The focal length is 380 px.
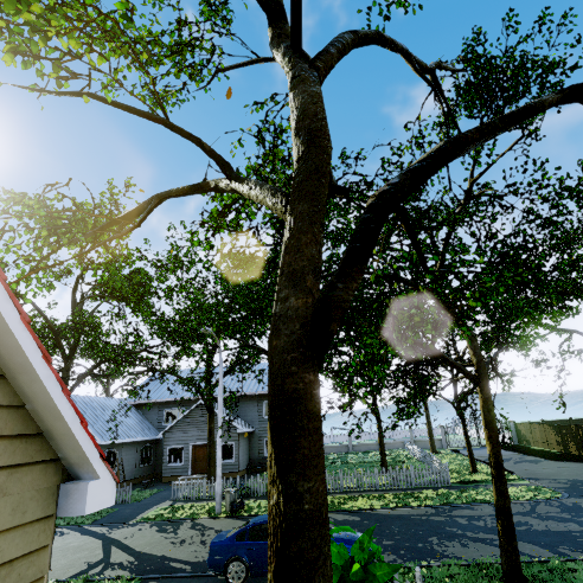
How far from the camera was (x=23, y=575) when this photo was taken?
354 centimetres

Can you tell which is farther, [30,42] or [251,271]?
[251,271]

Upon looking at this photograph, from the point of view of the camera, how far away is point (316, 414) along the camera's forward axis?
2770 millimetres

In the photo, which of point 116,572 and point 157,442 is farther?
point 157,442

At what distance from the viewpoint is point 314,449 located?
268 centimetres

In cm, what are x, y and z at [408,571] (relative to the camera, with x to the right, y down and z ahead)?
(321, 758, 1016)

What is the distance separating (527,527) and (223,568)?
1028cm

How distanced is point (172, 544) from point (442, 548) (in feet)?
31.8

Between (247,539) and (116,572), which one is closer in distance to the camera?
(247,539)

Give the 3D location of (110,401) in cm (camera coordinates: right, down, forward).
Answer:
(-1472, 903, 3257)

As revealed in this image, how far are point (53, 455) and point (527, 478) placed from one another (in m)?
25.3

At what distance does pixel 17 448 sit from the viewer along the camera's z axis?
3.62 m

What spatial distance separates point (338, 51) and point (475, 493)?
68.0 ft

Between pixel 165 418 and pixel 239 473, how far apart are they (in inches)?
360

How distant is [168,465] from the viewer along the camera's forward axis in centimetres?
3018

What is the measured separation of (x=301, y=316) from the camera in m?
2.93

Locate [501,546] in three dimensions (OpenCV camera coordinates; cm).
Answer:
(503, 606, 875)

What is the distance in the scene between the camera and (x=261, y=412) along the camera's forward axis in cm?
3308

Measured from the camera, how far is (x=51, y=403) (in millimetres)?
3709

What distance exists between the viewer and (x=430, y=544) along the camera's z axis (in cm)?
1201

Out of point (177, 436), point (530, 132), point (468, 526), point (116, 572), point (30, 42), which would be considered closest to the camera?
point (30, 42)

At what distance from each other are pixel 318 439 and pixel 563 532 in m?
14.4

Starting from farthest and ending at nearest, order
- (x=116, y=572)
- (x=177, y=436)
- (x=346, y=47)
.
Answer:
(x=177, y=436)
(x=116, y=572)
(x=346, y=47)
